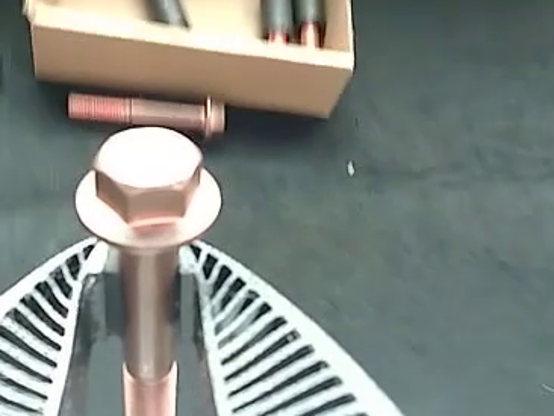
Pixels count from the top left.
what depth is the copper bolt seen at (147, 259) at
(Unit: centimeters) Somewhere near 11.4cm.
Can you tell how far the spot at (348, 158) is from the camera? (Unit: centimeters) The depth is 35.9cm.
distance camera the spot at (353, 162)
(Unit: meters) It's 0.359m away.
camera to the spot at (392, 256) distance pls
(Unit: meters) The spot at (392, 256) sits about 0.341m away.
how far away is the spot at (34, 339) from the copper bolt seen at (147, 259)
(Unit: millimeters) Straight line: 23mm.
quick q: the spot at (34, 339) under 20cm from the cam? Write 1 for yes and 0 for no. 1
